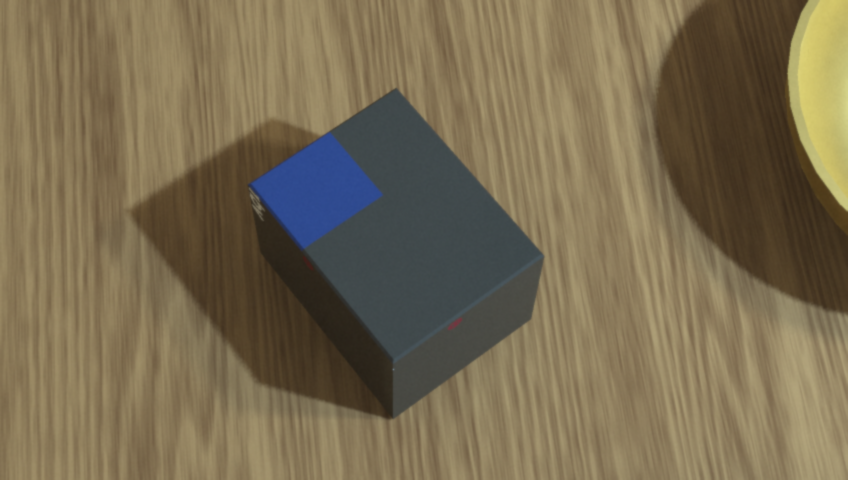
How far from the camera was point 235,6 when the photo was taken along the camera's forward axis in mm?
521

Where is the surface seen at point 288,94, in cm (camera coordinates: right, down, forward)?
(-4.5, -4.8, 50.6)

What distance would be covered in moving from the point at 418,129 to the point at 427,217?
2.9 centimetres

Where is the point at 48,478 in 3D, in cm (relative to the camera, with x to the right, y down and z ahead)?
(-11.1, 7.0, 44.9)

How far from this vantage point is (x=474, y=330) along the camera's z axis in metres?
0.44

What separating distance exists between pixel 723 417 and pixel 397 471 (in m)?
0.10

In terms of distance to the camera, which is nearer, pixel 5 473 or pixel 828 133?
pixel 5 473

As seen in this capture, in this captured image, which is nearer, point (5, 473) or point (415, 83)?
point (5, 473)

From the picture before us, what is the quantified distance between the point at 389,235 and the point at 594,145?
0.10 metres

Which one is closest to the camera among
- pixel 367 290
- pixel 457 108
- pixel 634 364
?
pixel 367 290

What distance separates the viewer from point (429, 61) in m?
0.51

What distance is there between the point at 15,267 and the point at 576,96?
0.19 meters

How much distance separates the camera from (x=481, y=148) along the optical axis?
0.50m

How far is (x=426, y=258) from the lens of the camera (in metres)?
0.43

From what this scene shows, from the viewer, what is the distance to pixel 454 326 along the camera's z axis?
42.5 centimetres

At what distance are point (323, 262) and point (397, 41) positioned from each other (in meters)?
0.12

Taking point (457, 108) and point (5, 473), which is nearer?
point (5, 473)

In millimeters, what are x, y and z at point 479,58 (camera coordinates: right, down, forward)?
(19, -61, 513)

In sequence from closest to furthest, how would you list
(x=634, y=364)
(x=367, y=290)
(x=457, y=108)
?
(x=367, y=290), (x=634, y=364), (x=457, y=108)

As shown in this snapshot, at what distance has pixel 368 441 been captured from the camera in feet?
1.49

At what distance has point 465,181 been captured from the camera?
439 mm

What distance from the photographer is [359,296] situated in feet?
1.39
